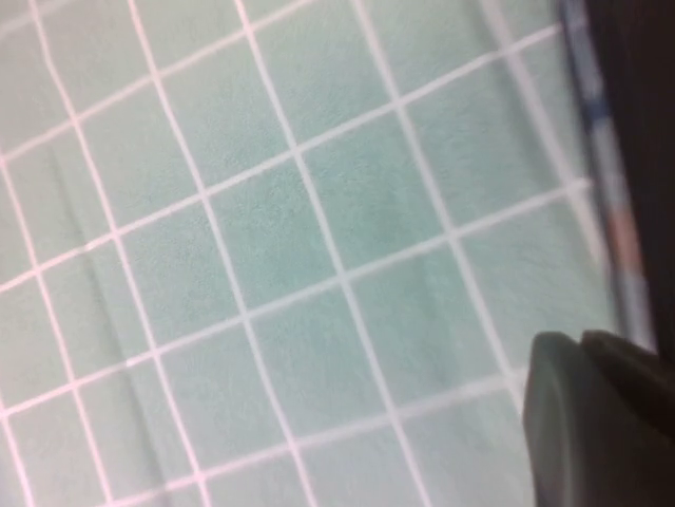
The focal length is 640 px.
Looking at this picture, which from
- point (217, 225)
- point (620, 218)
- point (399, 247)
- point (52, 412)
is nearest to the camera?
point (620, 218)

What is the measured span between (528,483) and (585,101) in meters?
0.118

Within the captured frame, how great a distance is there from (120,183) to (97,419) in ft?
0.299

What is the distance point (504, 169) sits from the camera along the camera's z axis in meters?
0.202

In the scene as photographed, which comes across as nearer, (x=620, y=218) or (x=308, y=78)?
(x=620, y=218)

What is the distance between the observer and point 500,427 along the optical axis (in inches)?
7.92

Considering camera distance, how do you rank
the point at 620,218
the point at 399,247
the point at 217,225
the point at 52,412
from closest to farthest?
the point at 620,218, the point at 399,247, the point at 217,225, the point at 52,412

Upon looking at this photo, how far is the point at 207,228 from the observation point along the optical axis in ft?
0.769

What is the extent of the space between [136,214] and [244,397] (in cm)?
8.0

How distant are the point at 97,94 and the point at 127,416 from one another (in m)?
0.124

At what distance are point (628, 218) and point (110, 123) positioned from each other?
18.6cm

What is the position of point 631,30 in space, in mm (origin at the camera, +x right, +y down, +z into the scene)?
(88, -71, 192)

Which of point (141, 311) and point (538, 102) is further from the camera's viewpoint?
point (141, 311)

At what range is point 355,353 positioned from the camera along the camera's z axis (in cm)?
21.6

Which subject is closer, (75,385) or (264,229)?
(264,229)

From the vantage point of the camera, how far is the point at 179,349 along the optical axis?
0.237 m

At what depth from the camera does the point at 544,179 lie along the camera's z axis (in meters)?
0.199

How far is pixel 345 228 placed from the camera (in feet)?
0.715

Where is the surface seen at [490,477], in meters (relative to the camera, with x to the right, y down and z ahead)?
(0.049, 0.066, 0.202)

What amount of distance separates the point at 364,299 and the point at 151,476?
106 millimetres

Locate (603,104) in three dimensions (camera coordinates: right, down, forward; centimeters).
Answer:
(8.1, -4.9, 19.4)

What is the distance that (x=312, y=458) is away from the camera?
0.220 m

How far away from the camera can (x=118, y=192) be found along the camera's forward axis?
245 mm
